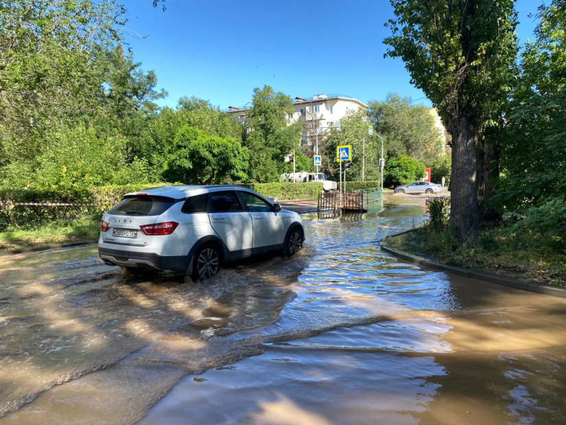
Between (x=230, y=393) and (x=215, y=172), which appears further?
(x=215, y=172)

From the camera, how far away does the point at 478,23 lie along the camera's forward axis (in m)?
8.23

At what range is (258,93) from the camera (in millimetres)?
42485

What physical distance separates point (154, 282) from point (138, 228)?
1.21 metres

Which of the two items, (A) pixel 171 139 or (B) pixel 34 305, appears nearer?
(B) pixel 34 305

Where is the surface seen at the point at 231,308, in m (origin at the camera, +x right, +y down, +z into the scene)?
(-0.74, 1.38, 5.31)

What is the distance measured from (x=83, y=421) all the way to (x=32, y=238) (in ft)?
33.7

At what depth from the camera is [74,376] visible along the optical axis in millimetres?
3403

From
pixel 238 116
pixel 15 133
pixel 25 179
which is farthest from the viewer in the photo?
pixel 238 116

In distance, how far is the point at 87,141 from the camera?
1837cm

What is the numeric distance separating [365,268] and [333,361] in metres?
4.30

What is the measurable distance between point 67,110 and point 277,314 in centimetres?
1013

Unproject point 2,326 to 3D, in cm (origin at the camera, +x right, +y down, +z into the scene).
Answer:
(-345, 140, 457)

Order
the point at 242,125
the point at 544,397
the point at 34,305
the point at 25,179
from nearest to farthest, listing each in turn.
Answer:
the point at 544,397 < the point at 34,305 < the point at 25,179 < the point at 242,125

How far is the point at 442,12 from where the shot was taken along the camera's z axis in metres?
8.33

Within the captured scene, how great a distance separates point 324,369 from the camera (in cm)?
352

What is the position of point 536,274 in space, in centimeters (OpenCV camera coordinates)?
(442, 109, 640)

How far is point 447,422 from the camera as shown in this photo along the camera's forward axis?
2697 millimetres

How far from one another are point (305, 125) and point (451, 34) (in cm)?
4756

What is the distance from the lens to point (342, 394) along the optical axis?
3.07 metres

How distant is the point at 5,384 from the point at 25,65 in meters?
8.20

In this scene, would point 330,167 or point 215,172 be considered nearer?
point 215,172

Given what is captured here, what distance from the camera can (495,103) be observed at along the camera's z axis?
8.34 metres
